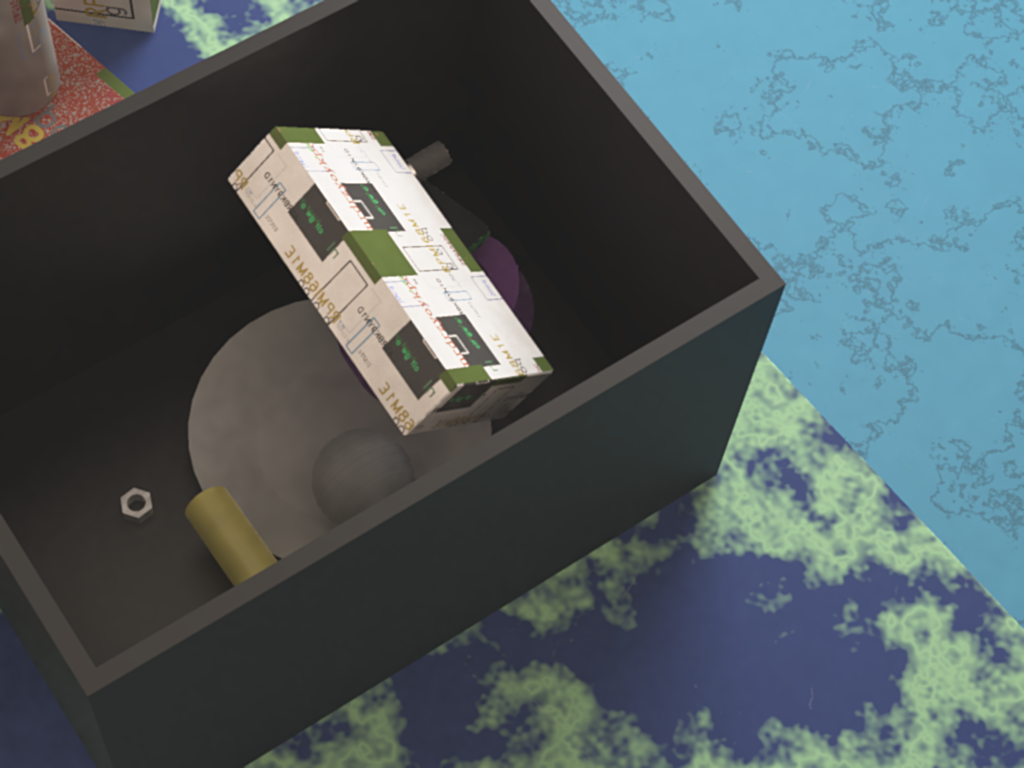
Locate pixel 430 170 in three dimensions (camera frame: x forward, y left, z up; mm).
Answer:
(1121, 44, 115)

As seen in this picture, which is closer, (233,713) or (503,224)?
(233,713)

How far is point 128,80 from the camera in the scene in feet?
4.242

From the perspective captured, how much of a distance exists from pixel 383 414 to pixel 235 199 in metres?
0.150

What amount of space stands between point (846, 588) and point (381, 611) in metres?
0.289

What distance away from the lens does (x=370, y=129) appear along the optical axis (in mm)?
1171

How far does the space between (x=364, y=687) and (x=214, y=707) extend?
0.136 metres

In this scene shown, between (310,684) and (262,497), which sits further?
(262,497)

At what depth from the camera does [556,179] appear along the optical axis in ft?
3.791

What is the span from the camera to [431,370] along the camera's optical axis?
97.7cm

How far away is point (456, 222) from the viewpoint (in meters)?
1.151

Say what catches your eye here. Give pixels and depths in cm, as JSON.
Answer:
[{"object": "nut", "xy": [135, 497], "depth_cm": 115.7}, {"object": "cylinder", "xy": [228, 534], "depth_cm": 110.0}]

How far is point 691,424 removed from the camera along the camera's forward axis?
108.8cm

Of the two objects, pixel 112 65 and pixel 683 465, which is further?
pixel 112 65

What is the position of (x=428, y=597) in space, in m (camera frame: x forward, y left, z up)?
(1.055, 0.042, -0.109)

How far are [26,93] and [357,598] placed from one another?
1.440 feet

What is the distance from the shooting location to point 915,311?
2057mm

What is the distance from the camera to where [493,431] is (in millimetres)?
1194
